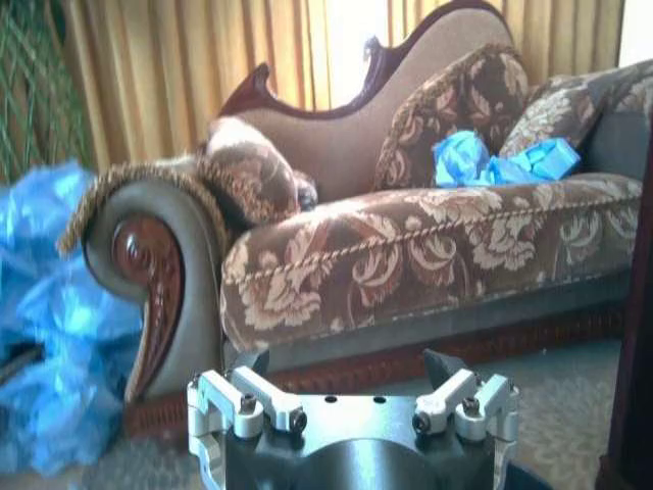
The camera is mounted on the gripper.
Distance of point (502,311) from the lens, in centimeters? 102 centimeters
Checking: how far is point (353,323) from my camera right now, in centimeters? 86 centimeters
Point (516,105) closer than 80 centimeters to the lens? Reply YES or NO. NO
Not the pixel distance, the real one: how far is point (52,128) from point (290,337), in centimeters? 198 centimeters
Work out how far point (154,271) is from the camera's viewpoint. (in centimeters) 81 centimeters
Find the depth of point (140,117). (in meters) 2.10 meters
